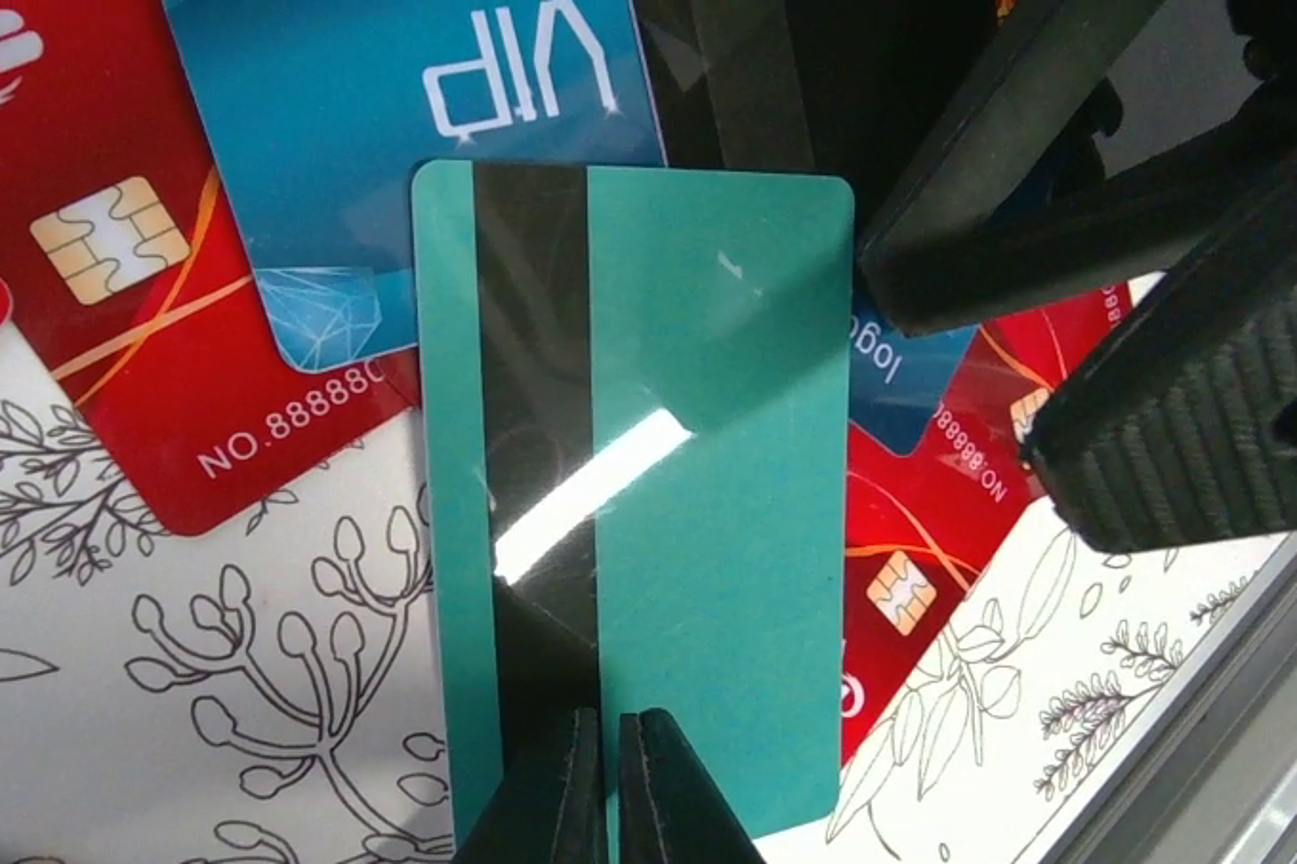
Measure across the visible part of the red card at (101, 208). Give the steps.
Actual size ≈ 2.2 cm
Endpoints: (5, 279), (204, 133)
Size in pixels = sqrt((204 - 5)^2 + (279 - 133)^2) = 247 px
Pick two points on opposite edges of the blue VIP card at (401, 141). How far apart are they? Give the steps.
Actual size ≈ 4.6 cm
Endpoints: (227, 191), (644, 73)
Size in pixels = sqrt((644 - 227)^2 + (191 - 73)^2) = 433 px
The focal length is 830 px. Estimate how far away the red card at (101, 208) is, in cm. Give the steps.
Distance = focal length * actual size / size in pixels = 830 * 2.2 / 247 = 7.4 cm
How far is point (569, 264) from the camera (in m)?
0.089
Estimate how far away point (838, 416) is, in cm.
10.6
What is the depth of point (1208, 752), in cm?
15.4
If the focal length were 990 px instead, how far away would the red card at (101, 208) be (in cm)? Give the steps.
Distance = focal length * actual size / size in pixels = 990 * 2.2 / 247 = 8.8 cm
